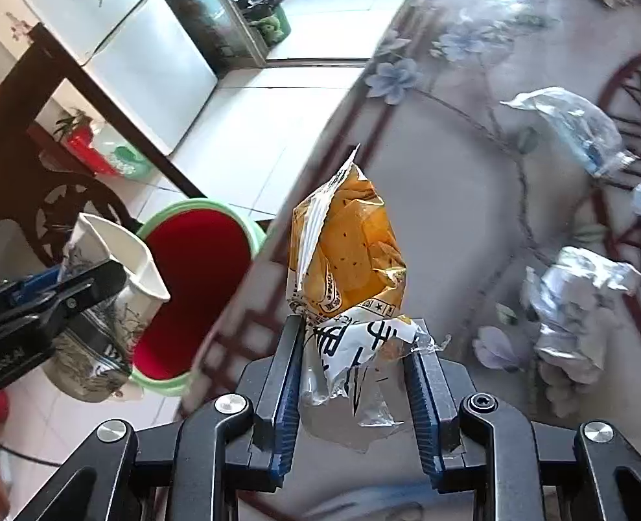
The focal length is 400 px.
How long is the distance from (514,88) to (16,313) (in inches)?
15.71

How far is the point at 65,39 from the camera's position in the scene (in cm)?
105.1

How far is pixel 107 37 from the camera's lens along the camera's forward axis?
3.932 feet

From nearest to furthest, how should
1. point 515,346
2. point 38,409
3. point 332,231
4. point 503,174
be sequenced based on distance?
point 332,231, point 515,346, point 503,174, point 38,409

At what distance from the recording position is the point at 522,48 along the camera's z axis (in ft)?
1.06

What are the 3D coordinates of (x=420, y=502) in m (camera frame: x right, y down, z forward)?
(0.059, 0.154, 0.212)

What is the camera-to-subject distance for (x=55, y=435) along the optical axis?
1292mm

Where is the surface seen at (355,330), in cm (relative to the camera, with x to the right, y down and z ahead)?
(0.9, 1.9, 10.5)

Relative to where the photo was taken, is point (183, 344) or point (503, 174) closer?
point (503, 174)

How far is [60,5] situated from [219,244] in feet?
4.08

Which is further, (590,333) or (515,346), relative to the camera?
(515,346)

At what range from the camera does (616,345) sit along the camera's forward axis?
0.663 feet

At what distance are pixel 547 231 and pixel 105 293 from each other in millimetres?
284

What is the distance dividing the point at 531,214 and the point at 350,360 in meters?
0.22

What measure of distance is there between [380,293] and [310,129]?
141.0cm

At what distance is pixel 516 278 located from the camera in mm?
247

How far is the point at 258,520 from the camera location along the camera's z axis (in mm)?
239

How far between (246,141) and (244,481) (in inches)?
62.04

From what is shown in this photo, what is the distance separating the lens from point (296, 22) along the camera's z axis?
182.9 centimetres

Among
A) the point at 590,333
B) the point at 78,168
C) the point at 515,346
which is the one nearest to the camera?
the point at 590,333

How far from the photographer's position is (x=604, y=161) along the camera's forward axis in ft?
0.80

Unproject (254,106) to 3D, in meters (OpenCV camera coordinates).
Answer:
(-0.296, -0.660, 1.619)

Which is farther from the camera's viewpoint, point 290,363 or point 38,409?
point 38,409
